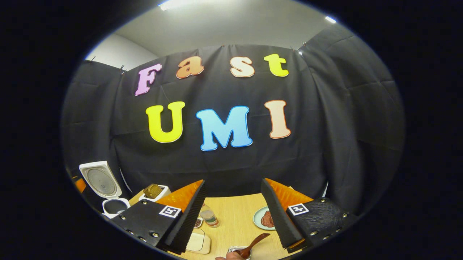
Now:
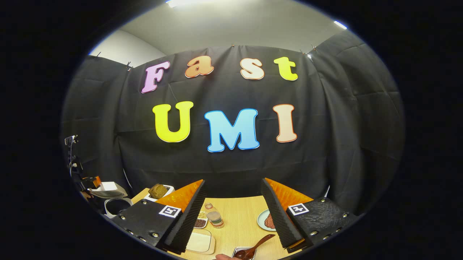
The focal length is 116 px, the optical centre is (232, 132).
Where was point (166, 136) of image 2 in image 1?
[159, 137]
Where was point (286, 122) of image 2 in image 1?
[278, 118]
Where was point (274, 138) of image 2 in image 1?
[267, 134]
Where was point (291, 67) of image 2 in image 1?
[282, 63]
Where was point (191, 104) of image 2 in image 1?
[182, 104]
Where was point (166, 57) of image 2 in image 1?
[158, 60]
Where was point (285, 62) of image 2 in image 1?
[275, 59]
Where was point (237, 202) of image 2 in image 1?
[233, 200]
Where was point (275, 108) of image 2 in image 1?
[266, 104]
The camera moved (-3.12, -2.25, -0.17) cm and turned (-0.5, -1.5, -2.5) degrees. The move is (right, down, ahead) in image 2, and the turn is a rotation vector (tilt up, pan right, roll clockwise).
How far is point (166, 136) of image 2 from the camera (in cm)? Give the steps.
Match in image 1: (159, 137)
Lens distortion: too large to triangulate
Estimated depth ≈ 72.3 cm
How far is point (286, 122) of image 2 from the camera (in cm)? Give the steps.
Match in image 1: (278, 118)
Lens distortion: small
Without the rotation = (278, 118) rotated by (0.5, 1.5, 2.5) degrees = (282, 119)
Parallax in x = 282 - 286 = -4 px, too small to triangulate
Estimated depth ≈ 73.3 cm
